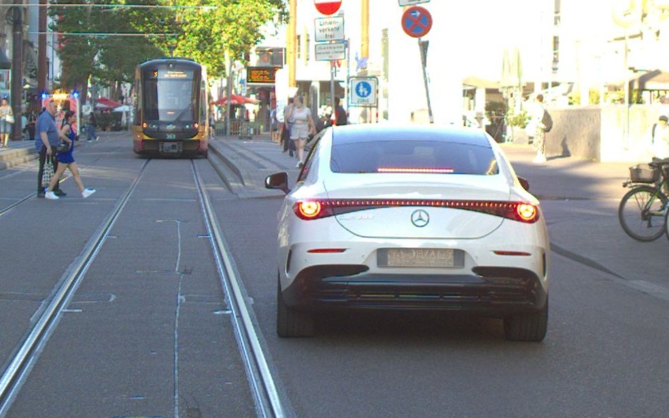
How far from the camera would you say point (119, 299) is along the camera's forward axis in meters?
19.1

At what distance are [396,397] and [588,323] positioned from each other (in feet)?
17.2

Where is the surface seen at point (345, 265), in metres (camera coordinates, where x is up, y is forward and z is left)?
(-0.35, 14.67, -0.07)

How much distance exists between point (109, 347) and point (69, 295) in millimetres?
4399

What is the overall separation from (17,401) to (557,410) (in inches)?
113

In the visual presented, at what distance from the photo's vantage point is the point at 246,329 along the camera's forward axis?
54.9 ft

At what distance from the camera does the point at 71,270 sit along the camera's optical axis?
22.4 metres

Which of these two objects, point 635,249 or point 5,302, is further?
point 635,249

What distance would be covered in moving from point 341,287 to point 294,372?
0.81 m

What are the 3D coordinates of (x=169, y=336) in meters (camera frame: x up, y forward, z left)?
(-0.87, 15.98, 1.13)

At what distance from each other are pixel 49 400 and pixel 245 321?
500 centimetres

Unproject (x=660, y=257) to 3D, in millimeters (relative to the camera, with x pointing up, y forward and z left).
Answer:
(-517, 25265, -3495)

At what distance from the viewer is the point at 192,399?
12.6 metres

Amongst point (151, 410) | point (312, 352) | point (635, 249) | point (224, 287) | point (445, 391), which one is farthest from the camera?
point (635, 249)

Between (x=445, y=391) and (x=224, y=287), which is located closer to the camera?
(x=445, y=391)

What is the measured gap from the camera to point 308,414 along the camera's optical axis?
11949mm

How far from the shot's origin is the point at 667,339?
16.6 metres

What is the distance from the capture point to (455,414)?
1213 centimetres

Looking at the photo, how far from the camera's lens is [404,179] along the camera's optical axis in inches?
592

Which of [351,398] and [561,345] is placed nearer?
[351,398]

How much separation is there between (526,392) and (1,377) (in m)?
3.01

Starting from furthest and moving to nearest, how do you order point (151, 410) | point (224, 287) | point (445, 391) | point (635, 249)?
point (635, 249)
point (224, 287)
point (445, 391)
point (151, 410)

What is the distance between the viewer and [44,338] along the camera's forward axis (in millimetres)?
15904
